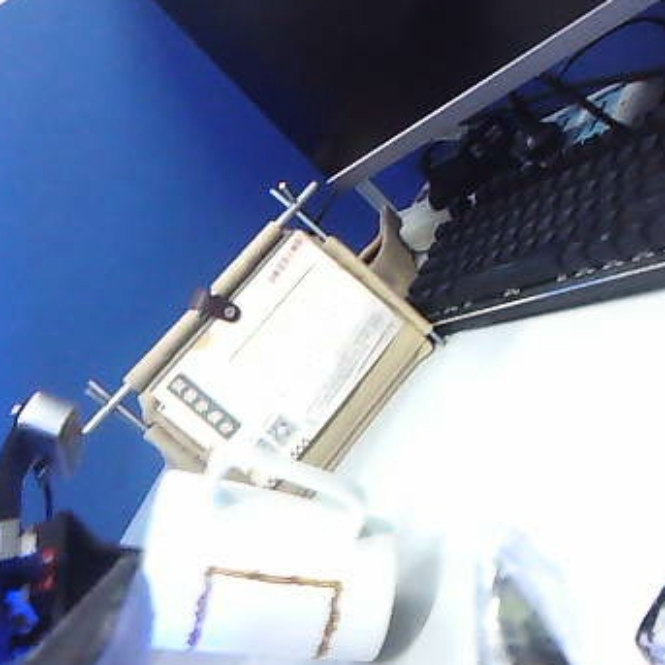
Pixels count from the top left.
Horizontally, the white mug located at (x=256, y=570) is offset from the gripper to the left.
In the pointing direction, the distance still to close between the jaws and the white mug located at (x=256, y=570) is 8.2 inches.
